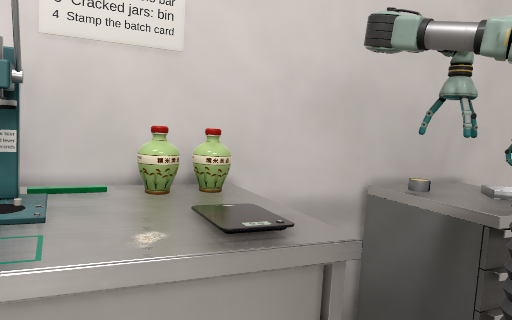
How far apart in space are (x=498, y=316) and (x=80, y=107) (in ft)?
4.688

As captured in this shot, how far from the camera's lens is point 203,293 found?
0.765 metres

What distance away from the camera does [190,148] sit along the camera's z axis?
1390 mm

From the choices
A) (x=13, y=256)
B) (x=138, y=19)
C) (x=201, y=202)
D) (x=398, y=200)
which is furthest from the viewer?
(x=398, y=200)

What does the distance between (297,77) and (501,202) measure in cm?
86.9

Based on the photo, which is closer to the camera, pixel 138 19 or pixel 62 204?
pixel 62 204

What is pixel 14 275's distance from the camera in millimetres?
572

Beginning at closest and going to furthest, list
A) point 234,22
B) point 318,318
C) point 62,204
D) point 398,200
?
point 318,318
point 62,204
point 234,22
point 398,200

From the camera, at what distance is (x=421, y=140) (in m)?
1.865

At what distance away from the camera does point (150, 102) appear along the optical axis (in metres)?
1.315

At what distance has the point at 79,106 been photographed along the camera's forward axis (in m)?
1.225

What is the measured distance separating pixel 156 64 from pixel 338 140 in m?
0.775

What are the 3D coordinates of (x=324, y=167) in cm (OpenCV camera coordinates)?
(27.5, 3.0, 164.4)

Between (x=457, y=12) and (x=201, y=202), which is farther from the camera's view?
(x=457, y=12)

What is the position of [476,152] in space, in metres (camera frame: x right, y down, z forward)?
(1.100, -0.037, 2.041)

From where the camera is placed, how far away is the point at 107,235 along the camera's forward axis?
76.0 centimetres

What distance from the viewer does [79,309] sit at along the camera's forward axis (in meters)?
0.671

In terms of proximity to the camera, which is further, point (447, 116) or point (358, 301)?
point (447, 116)

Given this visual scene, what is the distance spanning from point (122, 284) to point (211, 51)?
0.936 m

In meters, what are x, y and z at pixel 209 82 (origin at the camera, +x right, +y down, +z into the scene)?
(-0.159, -0.264, 1.394)

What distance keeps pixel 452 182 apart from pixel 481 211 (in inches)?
29.61

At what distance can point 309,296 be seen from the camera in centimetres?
87.5

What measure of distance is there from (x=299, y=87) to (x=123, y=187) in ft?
2.416
